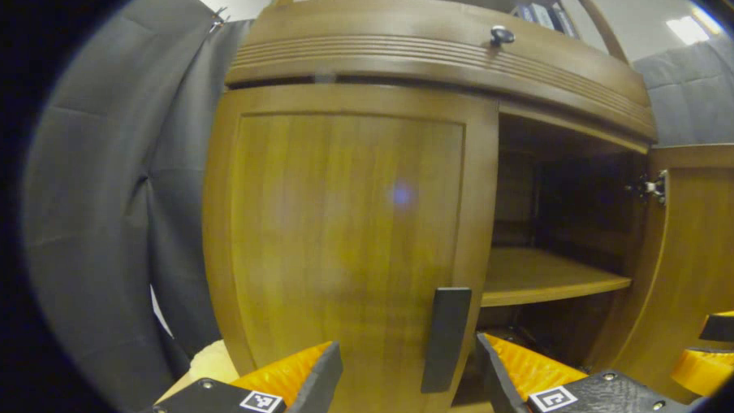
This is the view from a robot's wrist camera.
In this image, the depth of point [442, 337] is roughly 0.198 meters.
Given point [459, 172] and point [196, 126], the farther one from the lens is point [196, 126].
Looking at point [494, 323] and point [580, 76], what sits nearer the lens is point [580, 76].
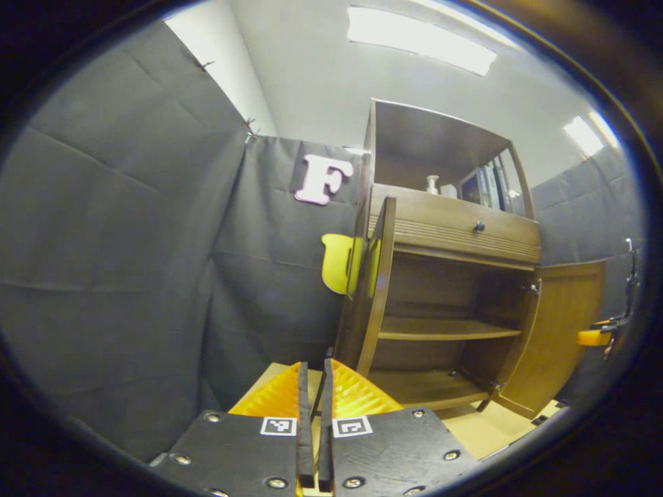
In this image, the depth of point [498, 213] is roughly 0.508 meters.
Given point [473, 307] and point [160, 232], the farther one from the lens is point [473, 307].
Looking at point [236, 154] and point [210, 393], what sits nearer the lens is point [210, 393].
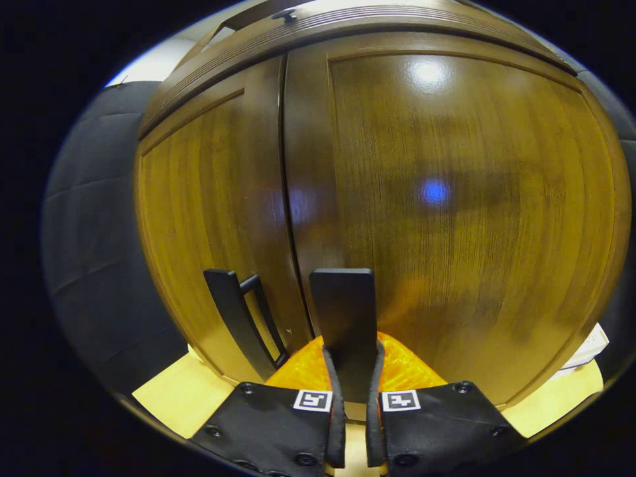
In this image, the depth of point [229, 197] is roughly 0.146 meters.
